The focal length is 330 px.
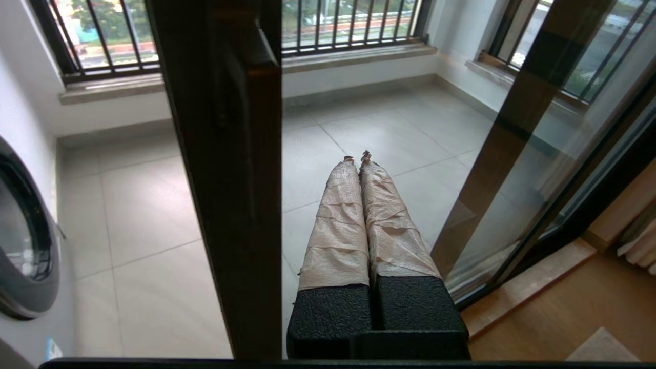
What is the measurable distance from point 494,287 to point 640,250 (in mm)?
729

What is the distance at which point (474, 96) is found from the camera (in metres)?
2.514

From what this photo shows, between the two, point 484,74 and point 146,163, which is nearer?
point 146,163

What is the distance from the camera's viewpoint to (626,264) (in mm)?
1502

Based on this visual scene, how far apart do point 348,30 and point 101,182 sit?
5.586 feet

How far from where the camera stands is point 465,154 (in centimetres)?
203.5

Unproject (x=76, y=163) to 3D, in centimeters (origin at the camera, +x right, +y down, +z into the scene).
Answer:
(-114.1, -12.1, 150.4)

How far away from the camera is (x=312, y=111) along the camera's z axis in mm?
2086

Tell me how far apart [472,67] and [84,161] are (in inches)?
98.09

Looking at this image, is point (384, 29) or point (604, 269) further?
point (384, 29)

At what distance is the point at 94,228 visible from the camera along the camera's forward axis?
1.293 meters

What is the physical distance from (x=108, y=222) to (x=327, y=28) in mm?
1653

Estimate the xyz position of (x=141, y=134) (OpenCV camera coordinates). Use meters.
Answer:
(-0.947, -0.281, 1.691)

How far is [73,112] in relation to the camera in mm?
1522

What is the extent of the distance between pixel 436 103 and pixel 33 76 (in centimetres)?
224.4

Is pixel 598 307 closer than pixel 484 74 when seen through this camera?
Yes

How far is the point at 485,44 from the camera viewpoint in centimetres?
240.4

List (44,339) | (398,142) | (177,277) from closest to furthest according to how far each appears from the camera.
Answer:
(44,339) < (177,277) < (398,142)

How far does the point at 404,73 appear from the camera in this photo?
2511 millimetres

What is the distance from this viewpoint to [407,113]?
2.250m

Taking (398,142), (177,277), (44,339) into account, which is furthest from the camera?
(398,142)

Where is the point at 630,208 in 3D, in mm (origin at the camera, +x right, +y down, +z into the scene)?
(1268, 77, 1397)

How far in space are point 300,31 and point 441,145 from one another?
1115mm
